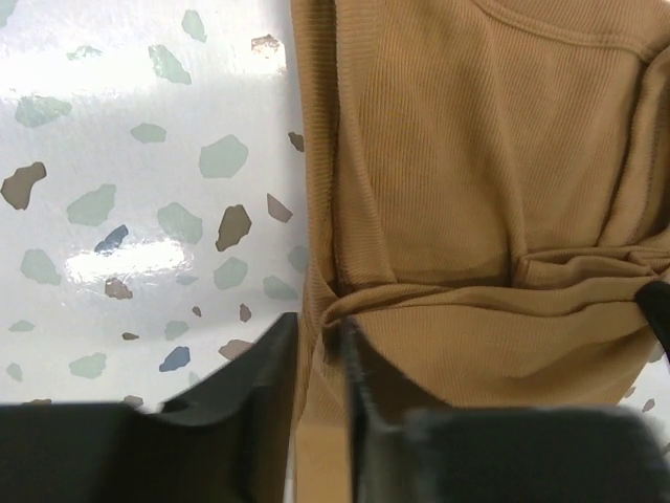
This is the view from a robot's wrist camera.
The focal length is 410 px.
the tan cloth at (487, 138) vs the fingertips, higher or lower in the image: higher
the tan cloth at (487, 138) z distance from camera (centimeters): 16
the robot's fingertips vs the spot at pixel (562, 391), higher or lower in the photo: higher
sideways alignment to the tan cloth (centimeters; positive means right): 7
